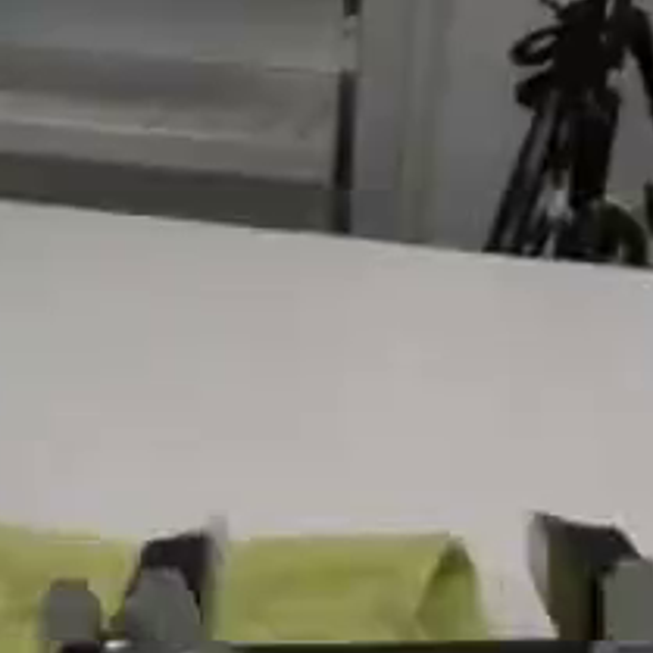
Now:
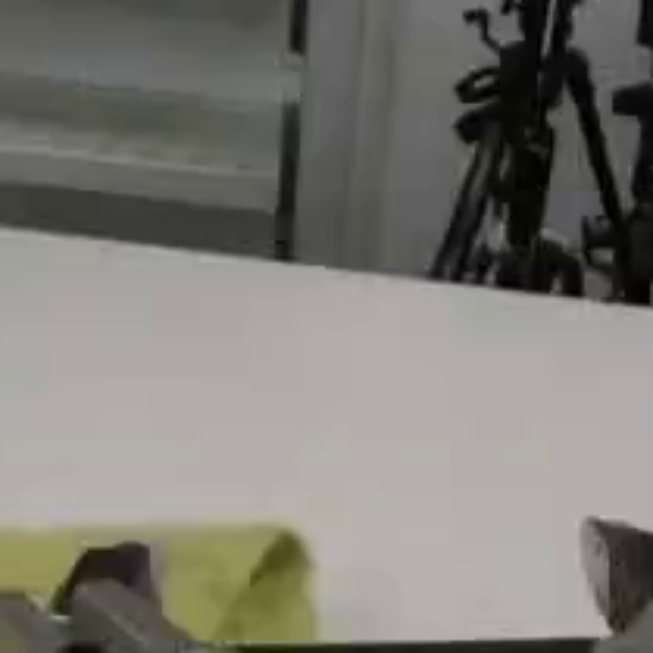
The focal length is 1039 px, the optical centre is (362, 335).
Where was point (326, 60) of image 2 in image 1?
[381, 27]
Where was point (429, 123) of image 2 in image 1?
[487, 90]
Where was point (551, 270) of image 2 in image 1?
[614, 237]
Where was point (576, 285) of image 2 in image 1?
[640, 253]
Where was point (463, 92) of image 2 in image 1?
[521, 54]
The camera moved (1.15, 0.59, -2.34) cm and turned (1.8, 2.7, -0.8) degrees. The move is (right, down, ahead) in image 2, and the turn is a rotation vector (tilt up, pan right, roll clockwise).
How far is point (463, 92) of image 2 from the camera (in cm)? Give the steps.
Same point in image 1: (521, 54)
Lens distortion: small
Without the rotation = (521, 54) rotated by (-1.8, -2.7, 0.8) degrees = (474, 92)
Disparity in x = 474 − 463 = 11 px
Pixels from centre = 474 − 362 = 112 px
Depth = (focal length × move right − pixels from centre × move ahead) ÷ disparity = (1039 × 1.15 − 112 × (-2.34)) ÷ 11 = (1194.85 − (-262.08)) ÷ 11 = 1456.93 ÷ 11 = 132.4 cm
